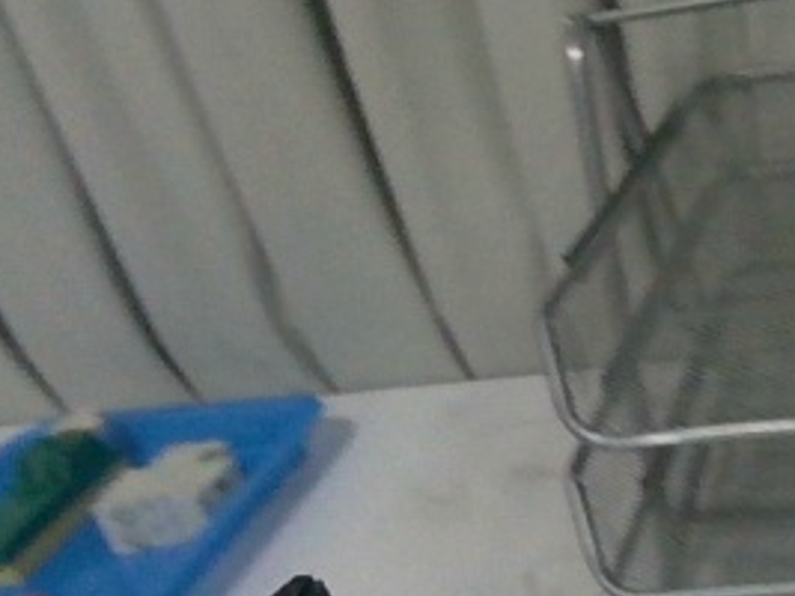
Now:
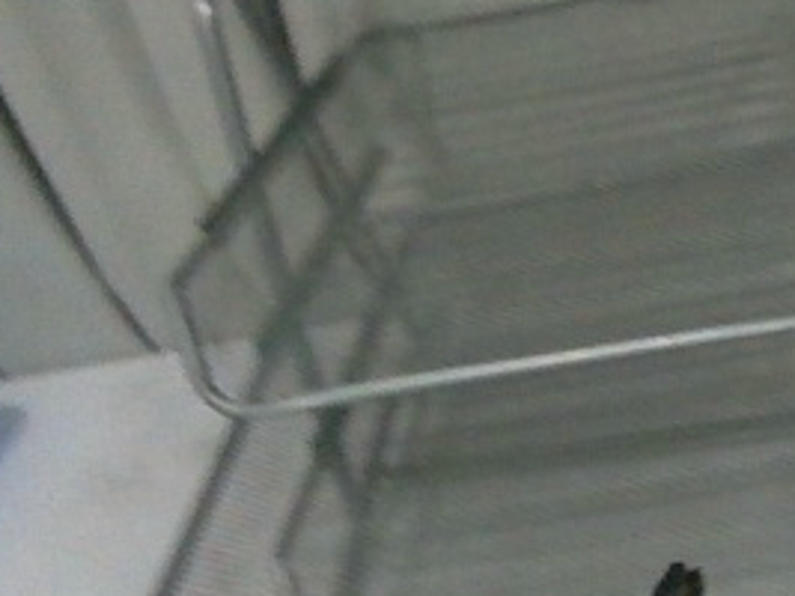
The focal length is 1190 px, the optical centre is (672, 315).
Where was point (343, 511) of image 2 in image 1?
[661, 550]
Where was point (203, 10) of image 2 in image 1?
[574, 56]
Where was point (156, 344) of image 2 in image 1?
[474, 372]
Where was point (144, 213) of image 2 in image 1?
[479, 246]
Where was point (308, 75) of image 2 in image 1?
[650, 123]
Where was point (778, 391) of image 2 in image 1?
out of view
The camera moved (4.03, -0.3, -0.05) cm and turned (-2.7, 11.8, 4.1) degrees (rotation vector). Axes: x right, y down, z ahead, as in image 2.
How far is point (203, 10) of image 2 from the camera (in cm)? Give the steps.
In image 1: (574, 56)
Lens distortion: small
Without the rotation = (574, 56) rotated by (2.7, -11.8, -4.1) degrees = (295, 2)
Disparity in x = 295 - 203 = 92 px
Pixels from centre = 295 - 672 = -377 px
Depth = (focal length · move right - pixels from centre · move ahead) / disparity = (1190 · 4.03 - (-377) · (-0.05)) / 92 = (4795.7 - 18.85) / 92 = 4776.85 / 92 = 51.9 cm
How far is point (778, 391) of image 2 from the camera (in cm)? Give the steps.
In image 1: out of view, so can't triangulate
Estimated depth ≈ 62.6 cm
